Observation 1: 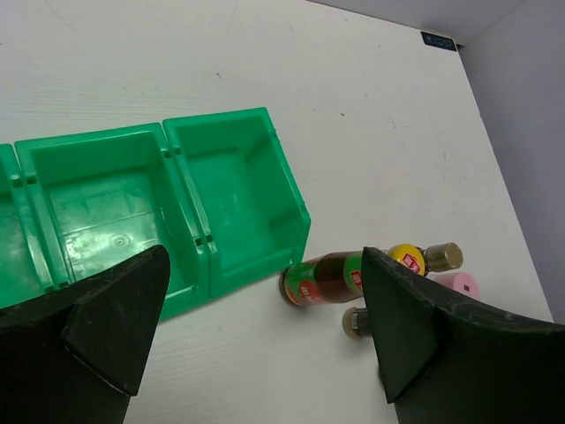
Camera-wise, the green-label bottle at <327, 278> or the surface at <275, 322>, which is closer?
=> Of the green-label bottle at <327, 278> and the surface at <275, 322>, the lower depth value goes to the green-label bottle at <327, 278>.
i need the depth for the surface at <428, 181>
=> In this image, the depth of the surface at <428, 181> is roughly 60.7 cm.
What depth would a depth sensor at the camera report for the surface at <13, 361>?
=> By my estimate, the surface at <13, 361> is 6.4 cm from the camera.
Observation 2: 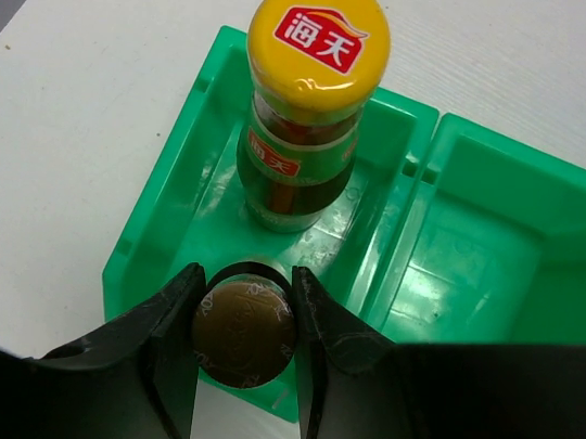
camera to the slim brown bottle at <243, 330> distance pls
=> Measured from the camera, the slim brown bottle at <243, 330> is 11.4 cm away.
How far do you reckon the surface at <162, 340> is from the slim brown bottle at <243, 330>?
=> The Euclidean distance from the surface at <162, 340> to the slim brown bottle at <243, 330> measures 3.1 cm.
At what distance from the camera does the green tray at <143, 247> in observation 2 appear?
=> The camera is separated from the green tray at <143, 247> in observation 2 by 20.8 cm.
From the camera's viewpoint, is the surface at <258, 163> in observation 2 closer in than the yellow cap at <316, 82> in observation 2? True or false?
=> false
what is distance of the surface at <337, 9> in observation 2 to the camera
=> The z-distance from the camera to the surface at <337, 9> in observation 2 is 9.7 cm.
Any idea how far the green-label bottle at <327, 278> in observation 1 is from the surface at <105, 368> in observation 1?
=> Straight-line distance, the green-label bottle at <327, 278> in observation 1 to the surface at <105, 368> in observation 1: 26.3 cm.
